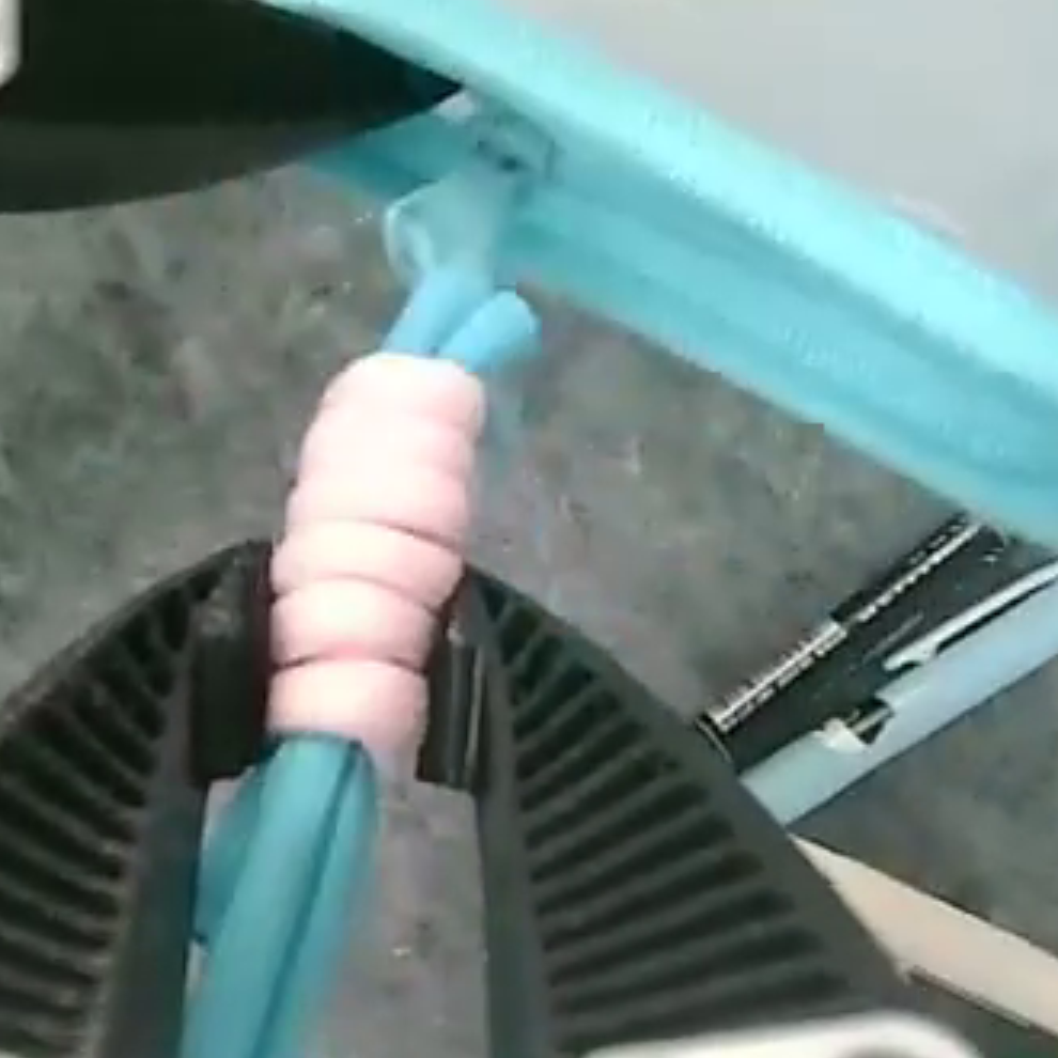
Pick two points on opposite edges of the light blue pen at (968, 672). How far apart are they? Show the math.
Physical size ≈ 1.4 cm
Edges: (942, 630), (986, 701)
Size in the image = √((986 − 942)² + (701 − 630)²) = 84 px
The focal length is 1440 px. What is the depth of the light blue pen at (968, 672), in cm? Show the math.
Distance from the camera = focal length × physical size / size in the image = 1440 × 1.4 / 84 = 24.0 cm
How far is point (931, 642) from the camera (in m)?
0.257
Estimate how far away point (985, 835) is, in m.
0.260
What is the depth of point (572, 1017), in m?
0.084
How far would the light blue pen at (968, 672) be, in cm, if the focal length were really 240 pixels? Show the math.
Distance from the camera = focal length × physical size / size in the image = 240 × 1.4 / 84 = 4.0 cm
